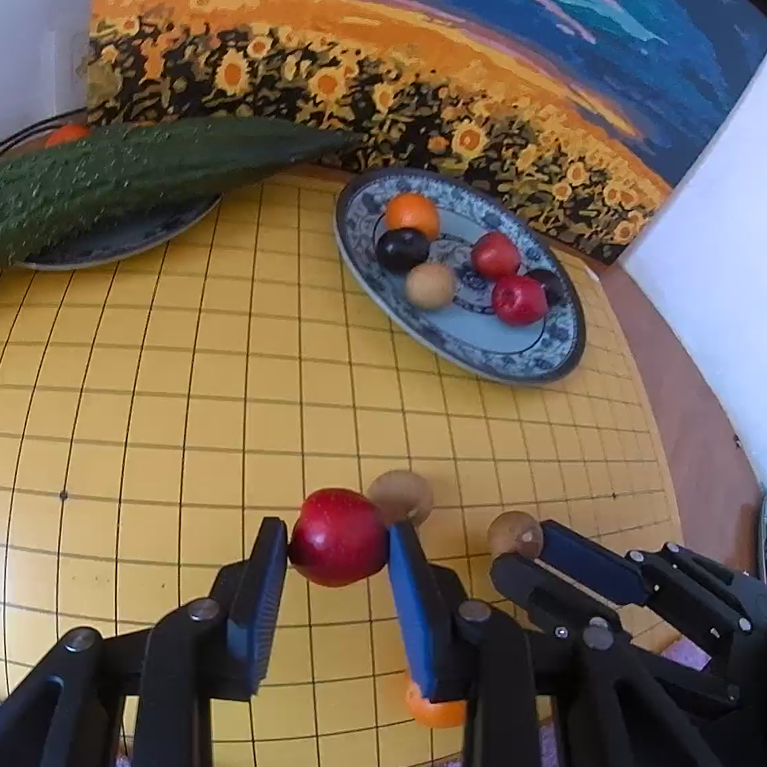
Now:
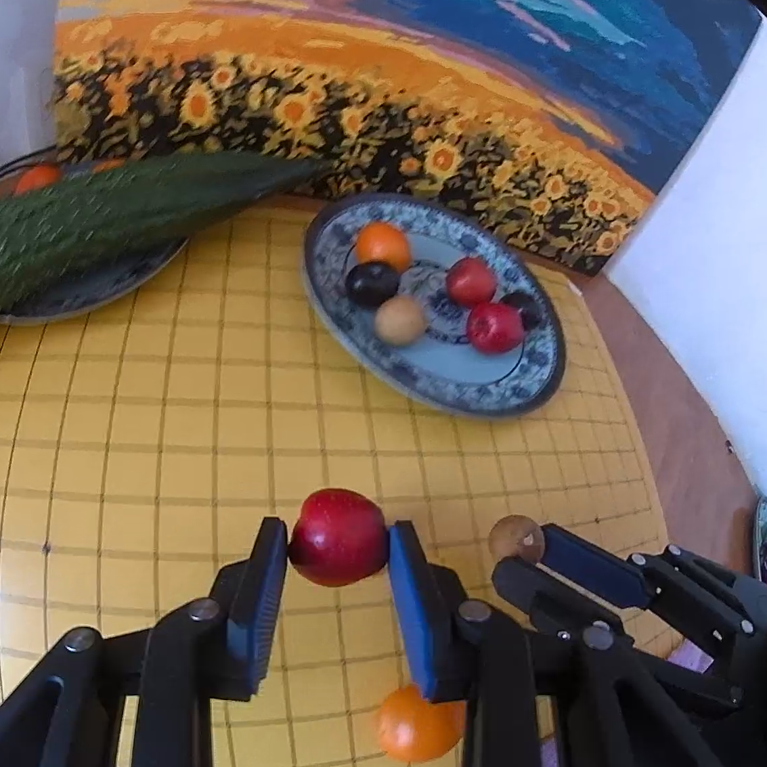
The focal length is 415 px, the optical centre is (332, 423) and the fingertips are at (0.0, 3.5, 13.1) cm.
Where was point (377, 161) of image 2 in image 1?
[405, 137]
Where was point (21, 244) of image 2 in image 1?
[55, 189]
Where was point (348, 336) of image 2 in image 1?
[380, 296]
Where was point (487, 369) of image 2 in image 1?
[512, 339]
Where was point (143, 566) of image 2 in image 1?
[166, 514]
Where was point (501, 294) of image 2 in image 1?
[524, 270]
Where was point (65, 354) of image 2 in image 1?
[92, 302]
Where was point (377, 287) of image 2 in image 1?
[408, 252]
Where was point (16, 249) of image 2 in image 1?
[50, 193]
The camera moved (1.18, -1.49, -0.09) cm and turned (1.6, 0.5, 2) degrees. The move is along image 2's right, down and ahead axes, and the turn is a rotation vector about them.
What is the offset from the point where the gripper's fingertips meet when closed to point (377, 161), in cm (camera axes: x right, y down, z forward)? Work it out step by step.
Match in image 1: (405, 137)
Lens distortion: too large to triangulate
Depth by eye ~ 24.9 cm
Right of the camera ~ 3.2 cm
Down from the camera ~ -18.4 cm
Offset = (right, down, depth) - fingertips = (3.2, -18.4, 24.9) - (0.0, 3.5, 13.1) = (3.2, -21.9, 11.8) cm
Between the fingers? no
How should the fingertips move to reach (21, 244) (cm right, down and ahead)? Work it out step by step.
Match in image 1: (55, 189)
Lens distortion: too large to triangulate
Depth by eye ~ 12.9 cm
Right of the camera ~ -13.4 cm
Down from the camera ~ -7.7 cm
Offset = (right, down, depth) - fingertips = (-13.4, -7.7, 12.9) - (0.0, 3.5, 13.1) = (-13.4, -11.2, -0.2) cm
Between the fingers? no
